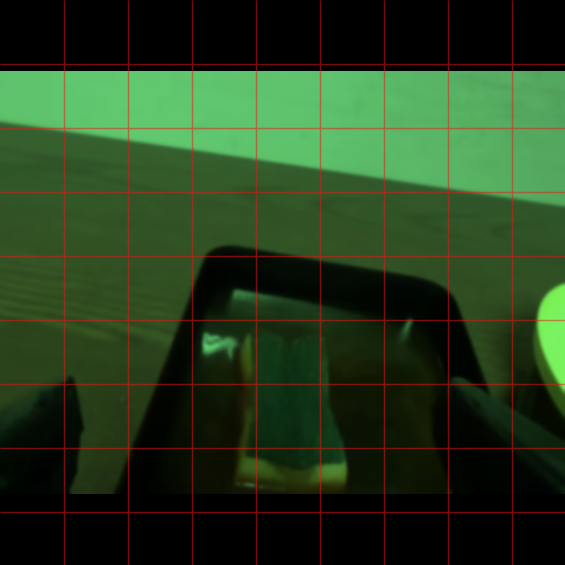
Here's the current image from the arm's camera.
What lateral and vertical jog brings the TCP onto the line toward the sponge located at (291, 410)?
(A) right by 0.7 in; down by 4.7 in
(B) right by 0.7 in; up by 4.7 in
A
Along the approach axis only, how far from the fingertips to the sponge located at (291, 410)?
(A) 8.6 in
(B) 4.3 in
B
